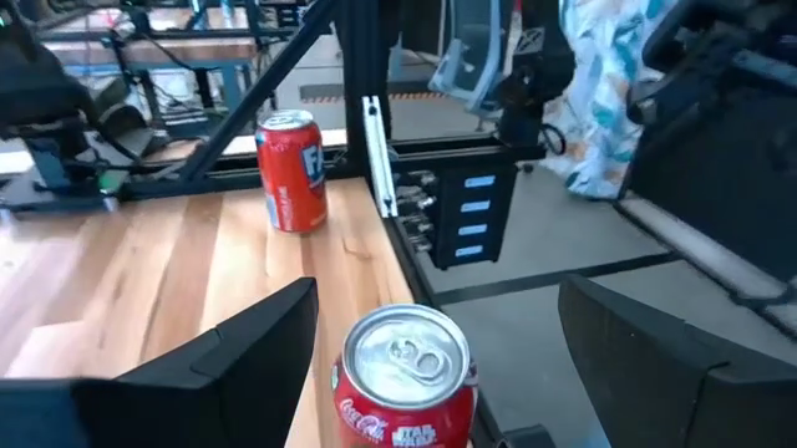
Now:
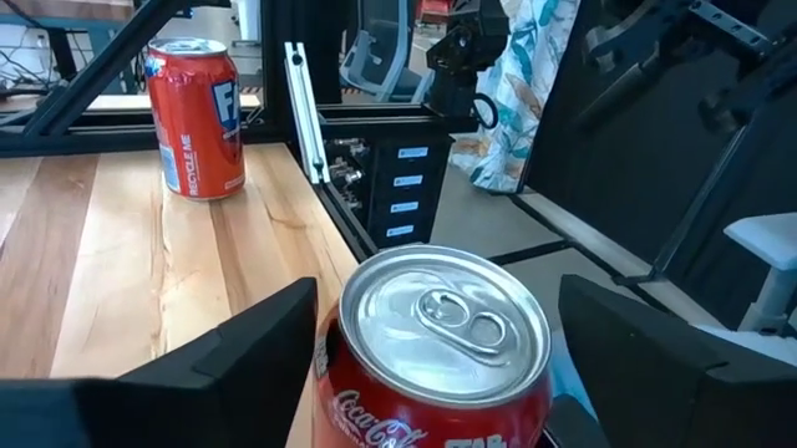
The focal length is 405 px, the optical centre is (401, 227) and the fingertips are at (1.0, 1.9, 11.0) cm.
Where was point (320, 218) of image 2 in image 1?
[385, 251]
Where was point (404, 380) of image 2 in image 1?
[375, 393]
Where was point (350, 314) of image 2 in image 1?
[349, 352]
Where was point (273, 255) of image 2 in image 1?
[343, 284]
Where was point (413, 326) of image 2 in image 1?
[385, 361]
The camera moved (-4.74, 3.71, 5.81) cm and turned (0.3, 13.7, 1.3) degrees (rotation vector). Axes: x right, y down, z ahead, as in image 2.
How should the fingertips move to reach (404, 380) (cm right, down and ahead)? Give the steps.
Same point in image 1: (375, 393)
Lens distortion: small
Corrected for the turn = (375, 393) rotated by (-0.3, -13.7, -1.3) degrees = (278, 405)
Parallax in x = 278 - 404 = -126 px
Pixels from centre = 278 - 401 = -123 px
Depth = (focal length * move right - pixels from centre * move ahead) / parallax = (405 * (-4.74) - (-123) * 5.81) / (-126) = (-1919.7 - (-714.63)) / (-126) = -1205.07 / (-126) = 9.6 cm
Right of the camera = (x - centre x) * depth / focal length = (404 - 401) * 9.6 / 405 = 0.1 cm
Down from the camera = (y - centre y) * depth / focal length = (380 - 227) * 9.6 / 405 = 3.6 cm
Offset = (right, down, depth) - fingertips = (0.1, 3.6, 9.6) - (1.0, 1.9, 11.0) = (-0.9, 1.7, -1.4) cm
Between the fingers? maybe
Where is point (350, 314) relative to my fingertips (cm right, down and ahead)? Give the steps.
Same point in image 1: (349, 352)
Lens distortion: small
Corrected for the turn = (349, 352) rotated by (-0.3, -13.7, -1.3) degrees = (248, 364)
Parallax in x = 248 - 350 = -102 px
Pixels from centre = 248 - 401 = -153 px
Depth = (focal length * move right - pixels from centre * move ahead) / parallax = (405 * (-4.74) - (-153) * 5.81) / (-102) = (-1919.7 - (-888.93)) / (-102) = -1030.77 / (-102) = 10.1 cm
Right of the camera = (x - centre x) * depth / focal length = (350 - 401) * 10.1 / 405 = -1.3 cm
Down from the camera = (y - centre y) * depth / focal length = (314 - 227) * 10.1 / 405 = 2.2 cm
Offset = (right, down, depth) - fingertips = (-1.3, 2.2, 10.1) - (1.0, 1.9, 11.0) = (-2.3, 0.3, -0.9) cm
Between the fingers? maybe
